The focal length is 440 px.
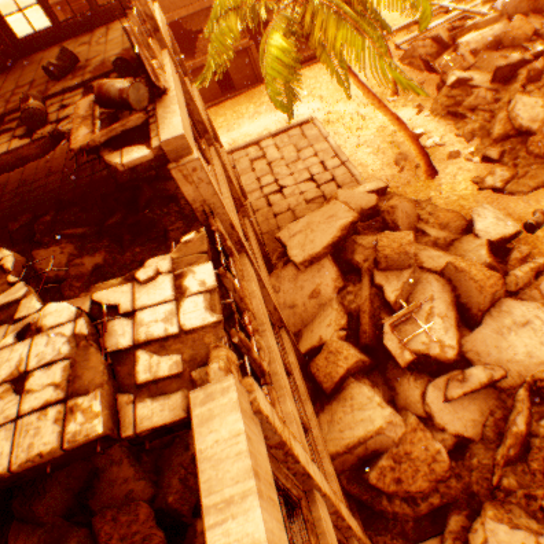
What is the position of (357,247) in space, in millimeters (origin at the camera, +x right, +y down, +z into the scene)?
(2983, -879, 14926)

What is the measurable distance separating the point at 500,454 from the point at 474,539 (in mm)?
1870

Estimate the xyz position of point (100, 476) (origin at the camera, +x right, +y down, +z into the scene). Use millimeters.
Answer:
(-2410, 2867, 6634)

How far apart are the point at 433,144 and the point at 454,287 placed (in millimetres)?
9064

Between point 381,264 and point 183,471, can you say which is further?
point 381,264

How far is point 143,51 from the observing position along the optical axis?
26.7 ft

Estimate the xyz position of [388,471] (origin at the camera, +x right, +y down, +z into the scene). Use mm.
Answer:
(2747, 4621, 10523)

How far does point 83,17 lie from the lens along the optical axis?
14.4 metres

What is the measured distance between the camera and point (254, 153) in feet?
78.7

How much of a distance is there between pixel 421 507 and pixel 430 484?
0.65 metres

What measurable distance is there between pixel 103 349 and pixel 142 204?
6300mm

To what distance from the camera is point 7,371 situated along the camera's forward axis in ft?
17.9

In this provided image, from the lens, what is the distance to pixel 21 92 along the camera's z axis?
1229 centimetres

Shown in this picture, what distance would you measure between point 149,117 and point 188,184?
143cm

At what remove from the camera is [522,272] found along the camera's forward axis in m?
13.6

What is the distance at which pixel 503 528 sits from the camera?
958 centimetres

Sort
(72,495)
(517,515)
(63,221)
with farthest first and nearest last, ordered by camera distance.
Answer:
(63,221) → (517,515) → (72,495)

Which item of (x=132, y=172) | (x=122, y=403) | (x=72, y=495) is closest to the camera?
(x=122, y=403)

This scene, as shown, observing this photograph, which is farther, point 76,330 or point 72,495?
point 72,495

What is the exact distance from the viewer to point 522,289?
13706 millimetres

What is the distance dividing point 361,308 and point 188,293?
29.0ft

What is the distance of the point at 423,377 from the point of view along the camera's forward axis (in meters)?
12.0

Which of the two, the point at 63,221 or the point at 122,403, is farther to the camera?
the point at 63,221
